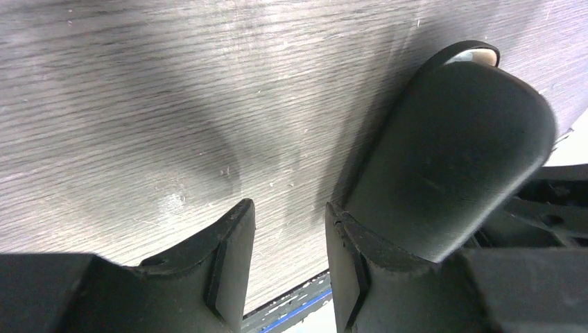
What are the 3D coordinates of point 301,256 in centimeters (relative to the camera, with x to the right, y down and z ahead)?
(0.7, 7.5, 25.8)

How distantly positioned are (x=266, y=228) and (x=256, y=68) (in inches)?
4.45

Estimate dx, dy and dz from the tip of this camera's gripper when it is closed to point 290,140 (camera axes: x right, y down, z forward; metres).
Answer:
(0.001, -0.032, 0.001)

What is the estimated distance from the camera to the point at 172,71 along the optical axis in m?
0.097

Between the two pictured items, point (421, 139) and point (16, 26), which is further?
point (421, 139)

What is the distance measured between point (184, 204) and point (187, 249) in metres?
0.062

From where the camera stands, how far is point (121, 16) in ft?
0.263

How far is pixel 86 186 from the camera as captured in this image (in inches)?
4.25

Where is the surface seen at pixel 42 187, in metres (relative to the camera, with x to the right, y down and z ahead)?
(-0.084, 0.006, 0.100)

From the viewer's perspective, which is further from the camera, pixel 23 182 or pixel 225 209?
pixel 225 209

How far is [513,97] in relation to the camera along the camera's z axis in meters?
0.129

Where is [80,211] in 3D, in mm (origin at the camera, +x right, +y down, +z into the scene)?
(-82, 17, 113)

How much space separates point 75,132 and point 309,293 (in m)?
0.301

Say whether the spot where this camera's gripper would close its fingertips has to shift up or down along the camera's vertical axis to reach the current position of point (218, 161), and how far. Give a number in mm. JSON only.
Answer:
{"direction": "up", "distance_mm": 21}

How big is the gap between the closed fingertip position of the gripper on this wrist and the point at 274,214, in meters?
0.043

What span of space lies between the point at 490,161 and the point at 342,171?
0.085 meters

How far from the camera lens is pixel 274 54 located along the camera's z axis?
0.113 meters

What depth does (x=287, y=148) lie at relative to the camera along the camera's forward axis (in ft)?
0.503

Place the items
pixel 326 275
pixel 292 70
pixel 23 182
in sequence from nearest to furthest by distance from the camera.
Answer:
1. pixel 23 182
2. pixel 292 70
3. pixel 326 275

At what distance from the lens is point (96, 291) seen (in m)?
0.036

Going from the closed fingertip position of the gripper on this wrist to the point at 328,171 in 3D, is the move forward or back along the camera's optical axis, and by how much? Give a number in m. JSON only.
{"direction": "forward", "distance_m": 0.040}

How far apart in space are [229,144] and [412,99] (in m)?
0.099

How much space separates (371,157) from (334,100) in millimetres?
57

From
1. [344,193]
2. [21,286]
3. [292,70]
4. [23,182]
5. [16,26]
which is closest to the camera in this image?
[21,286]

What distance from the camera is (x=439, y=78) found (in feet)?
0.480

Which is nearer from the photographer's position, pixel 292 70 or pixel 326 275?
pixel 292 70

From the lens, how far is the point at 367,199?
7.65 inches
